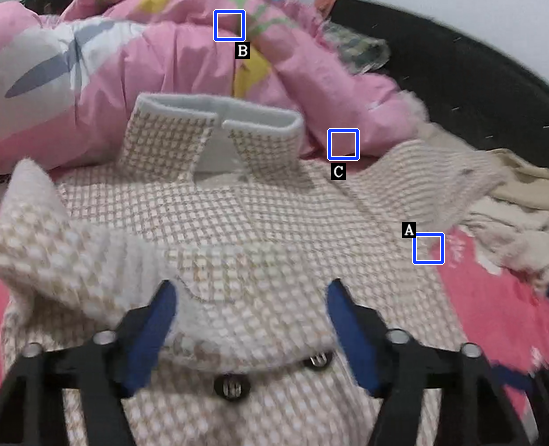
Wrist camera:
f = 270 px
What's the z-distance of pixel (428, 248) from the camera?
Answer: 338 mm.
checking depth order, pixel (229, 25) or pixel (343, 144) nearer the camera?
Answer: Pixel (229, 25).
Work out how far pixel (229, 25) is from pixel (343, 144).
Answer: 261 mm.
